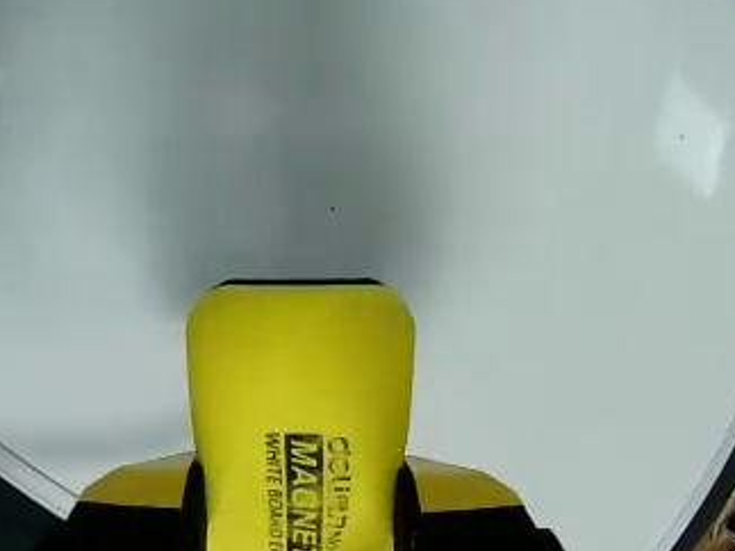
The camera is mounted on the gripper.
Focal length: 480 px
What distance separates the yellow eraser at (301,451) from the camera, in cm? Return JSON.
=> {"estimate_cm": 9.8}
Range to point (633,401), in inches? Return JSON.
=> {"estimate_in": 7.9}
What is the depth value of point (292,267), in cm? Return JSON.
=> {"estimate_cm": 17.0}
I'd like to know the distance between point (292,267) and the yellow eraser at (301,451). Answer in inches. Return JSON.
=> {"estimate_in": 3.3}
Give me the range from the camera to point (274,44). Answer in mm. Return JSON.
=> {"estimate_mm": 162}
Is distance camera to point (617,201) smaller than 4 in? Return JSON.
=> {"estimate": false}
